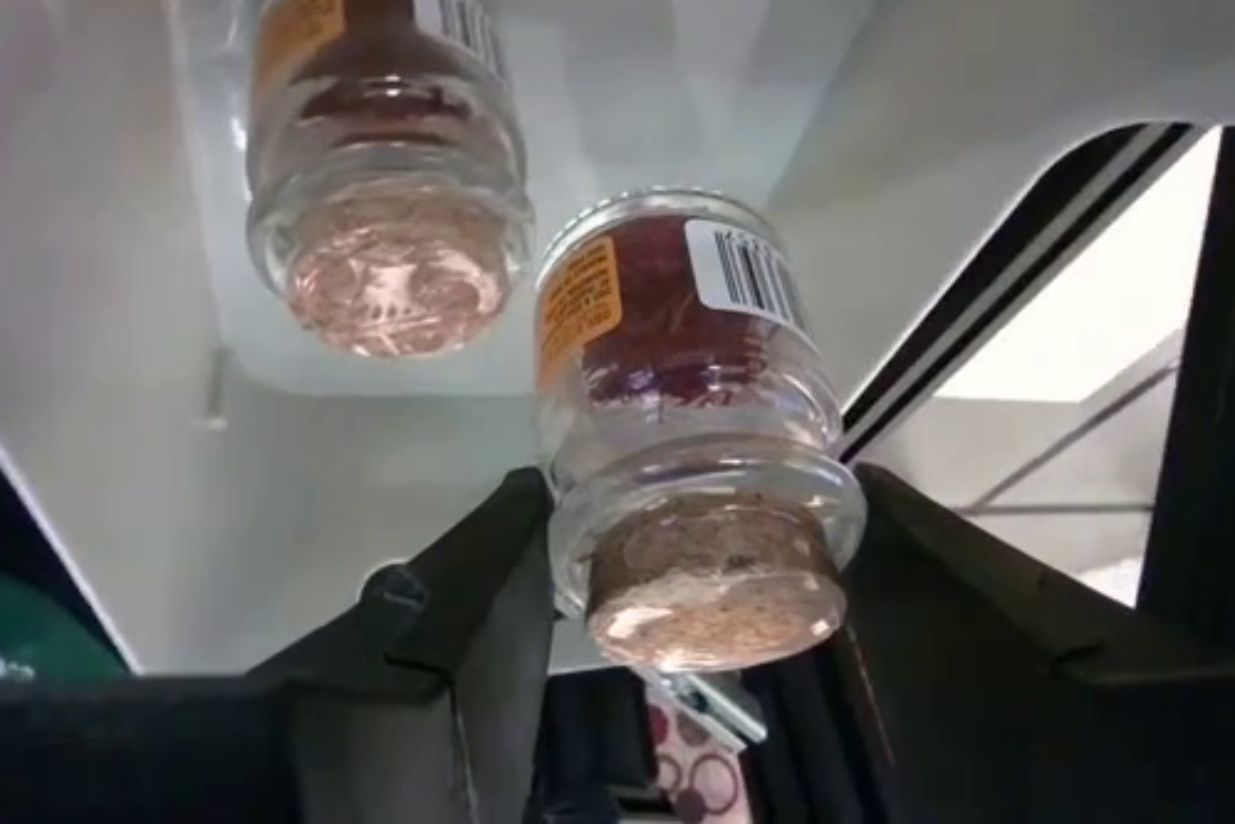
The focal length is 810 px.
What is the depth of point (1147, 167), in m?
0.192
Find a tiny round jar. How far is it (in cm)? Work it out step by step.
Position in the image: (384, 152)
Endpoints: (248, 148), (523, 148)
Size in the image = 523 - 248 = 275 px
Real size: about 3.9 cm
Depth = focal length * real size / size in the image = 810 * 3.9 / 275 = 11.5 cm
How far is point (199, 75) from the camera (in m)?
0.139
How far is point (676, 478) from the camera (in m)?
0.086
